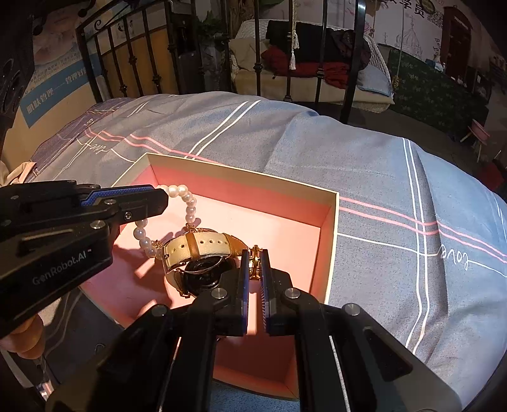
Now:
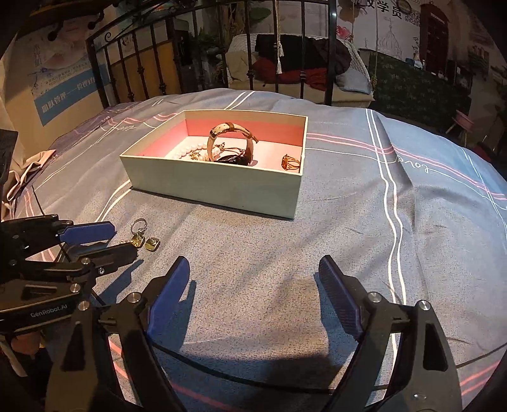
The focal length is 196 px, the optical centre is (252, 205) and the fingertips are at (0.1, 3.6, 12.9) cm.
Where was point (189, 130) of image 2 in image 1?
[159, 179]
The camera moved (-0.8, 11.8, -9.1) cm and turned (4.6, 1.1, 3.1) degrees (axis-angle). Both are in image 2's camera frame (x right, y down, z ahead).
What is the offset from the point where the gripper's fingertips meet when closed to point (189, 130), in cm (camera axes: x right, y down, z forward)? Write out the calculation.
Match in image 1: (159, 179)
Lens distortion: too large to triangulate
Estimated depth ≈ 30.2 cm
Right of the camera ≈ -10.6 cm
Down from the camera ≈ -12.7 cm
Offset = (right, down, depth) − fingertips = (-10.6, -12.7, 30.2) − (0.1, 3.6, 12.9) = (-10.7, -16.3, 17.3) cm
Between the fingers? no
